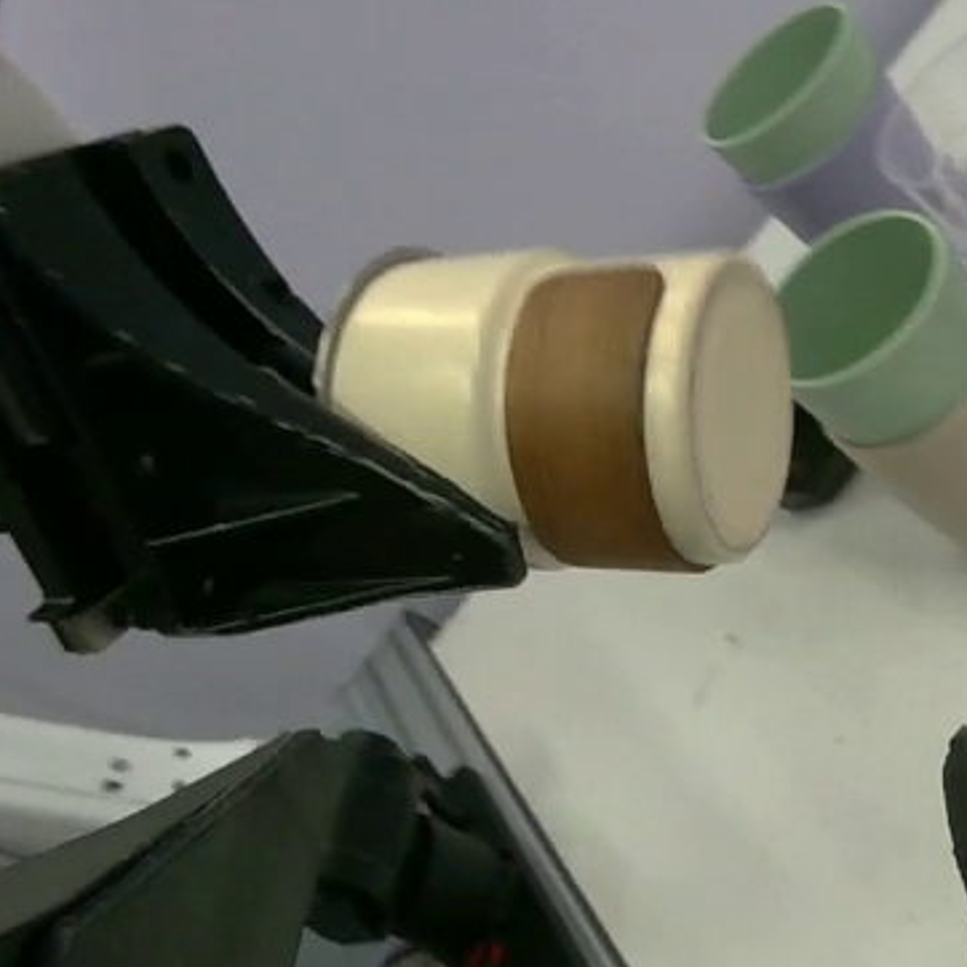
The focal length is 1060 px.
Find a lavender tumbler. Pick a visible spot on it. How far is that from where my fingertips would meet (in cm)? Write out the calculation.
Where the fingertips would meet: pixel (631, 728), depth ≈ 14.9 cm
Lavender tumbler: pixel (794, 118), depth ≈ 47.6 cm
Ahead = object depth - fingertip depth = 47.6 - 14.9 = 32.7 cm
Right of the fingertips ≈ 7.1 cm
Down from the fingertips ≈ -23.8 cm
Distance = sqrt(ahead^2 + right^2 + down^2) = sqrt(32.7^2 + 7.1^2 + (-23.8)^2) = 41.1 cm
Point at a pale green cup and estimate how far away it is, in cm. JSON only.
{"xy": [877, 271], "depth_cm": 40.4}
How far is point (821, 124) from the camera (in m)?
0.48
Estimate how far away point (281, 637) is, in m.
0.77
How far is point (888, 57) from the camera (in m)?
0.79
